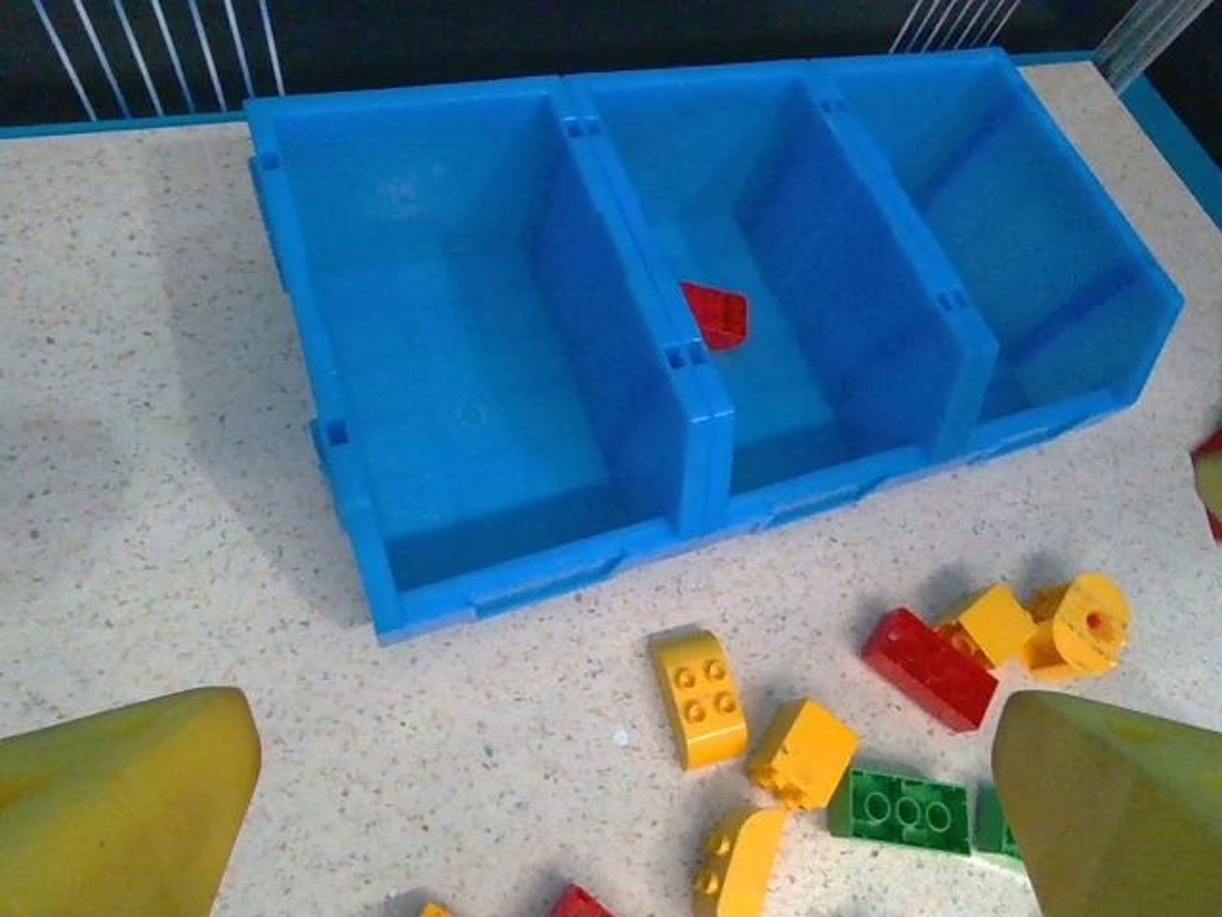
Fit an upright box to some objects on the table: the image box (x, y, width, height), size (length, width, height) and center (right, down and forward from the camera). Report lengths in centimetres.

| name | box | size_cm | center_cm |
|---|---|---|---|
| yellow toy brick | [651, 630, 97, 140] | [6.1, 3.4, 2.3] | [4.1, 11.8, 36.5] |
| green toy brick | [829, 768, 141, 86] | [6.8, 3.0, 2.2] | [13.8, 17.3, 36.4] |
| blue plastic bin | [246, 52, 934, 590] | [45.2, 23.8, 11.3] | [7.1, -8.3, 41.3] |

